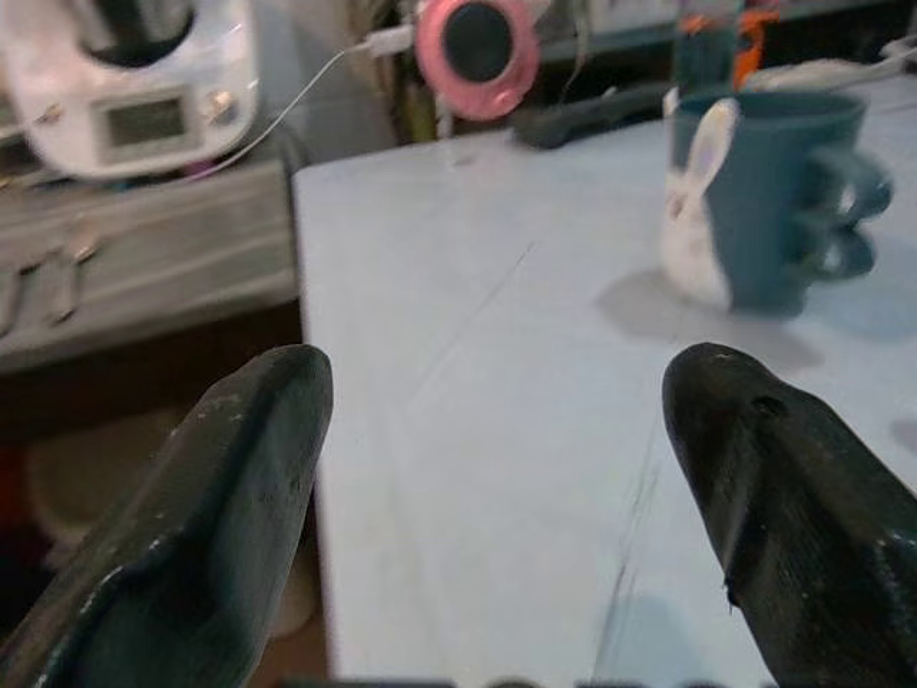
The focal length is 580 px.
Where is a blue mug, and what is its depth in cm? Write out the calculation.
Position in the image: (734, 237)
Edges: (666, 197), (887, 205)
Span in the image = sqrt((887 - 666)**2 + (205 - 197)**2) = 221 px
Real span ~ 9.2 cm
Distance = focal length * real span / span in the image = 580 * 9.2 / 221 = 24.1 cm
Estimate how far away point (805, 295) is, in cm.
29.9
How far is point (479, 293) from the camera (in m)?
0.35
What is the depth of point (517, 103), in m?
0.71
